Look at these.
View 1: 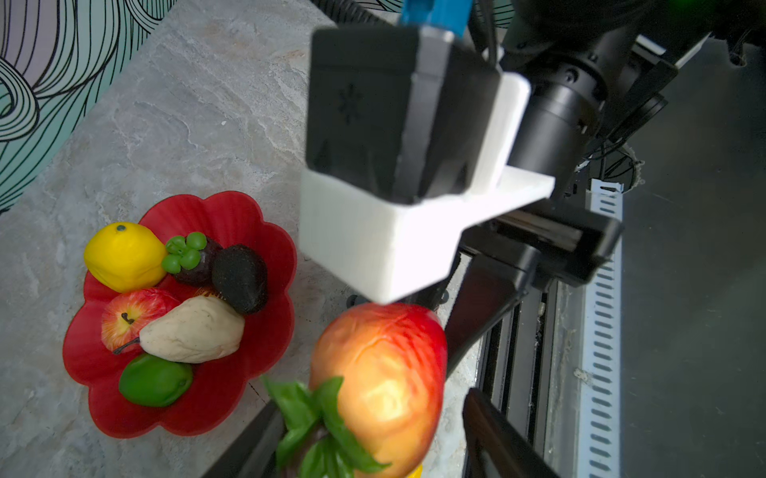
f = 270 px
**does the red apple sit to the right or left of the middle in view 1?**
left

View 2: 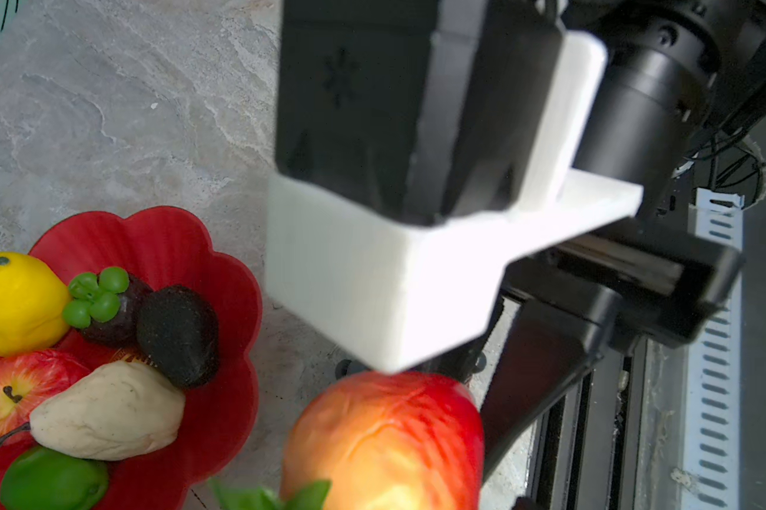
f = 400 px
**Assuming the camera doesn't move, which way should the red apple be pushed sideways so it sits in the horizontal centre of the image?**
right

